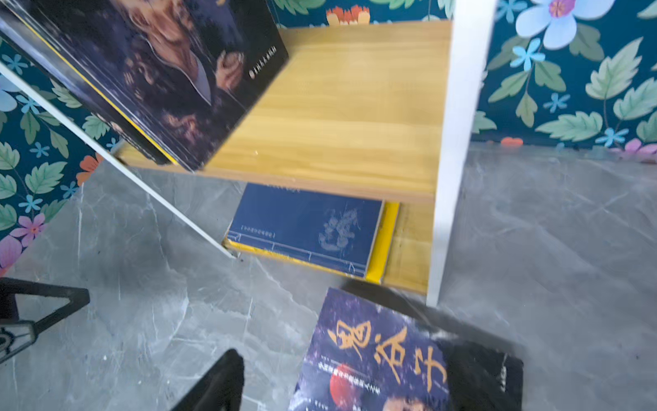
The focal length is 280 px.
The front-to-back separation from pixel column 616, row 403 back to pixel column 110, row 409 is 103 millimetres.
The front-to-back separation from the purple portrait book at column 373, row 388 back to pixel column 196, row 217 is 202 millimetres.
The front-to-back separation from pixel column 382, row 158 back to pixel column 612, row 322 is 91 millimetres.
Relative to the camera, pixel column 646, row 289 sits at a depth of 290 millimetres.
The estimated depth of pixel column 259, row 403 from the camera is 320 millimetres.
